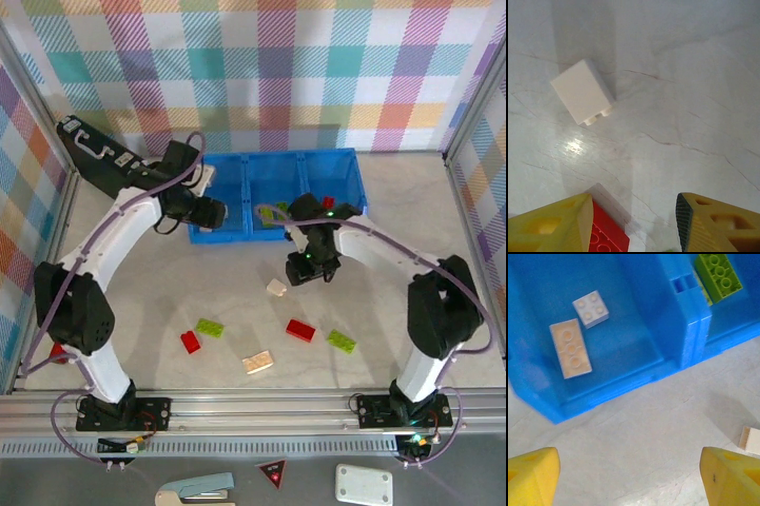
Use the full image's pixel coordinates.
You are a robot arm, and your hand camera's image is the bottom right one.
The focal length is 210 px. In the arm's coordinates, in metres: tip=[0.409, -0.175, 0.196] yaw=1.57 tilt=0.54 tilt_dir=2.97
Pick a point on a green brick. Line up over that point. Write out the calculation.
Green brick: at (719, 274)
Going straight down, the gripper lands at: (615, 418)
Gap right in the image ≈ 0.135 m
Gap up in the image ≈ 0.185 m
Image right, in the arm's axes = (cos(yaw), sin(yaw)) = (cos(1.57), sin(1.57)) = (0.001, 1.000)
Image up, in the arm's axes = (-sin(yaw), cos(yaw)) = (-1.000, 0.001)
Move = gap right × image right + gap up × image up = 0.135 × (0.001, 1.000) + 0.185 × (-1.000, 0.001) = (-0.185, 0.135) m
New position = tip + move = (0.409, -0.175) + (-0.185, 0.135) = (0.224, -0.040) m
Length of the move = √((-0.185)² + 0.135²) = 0.229 m
Lined up to begin with (within 0.02 m)? 0.229 ≥ 0.02, so no
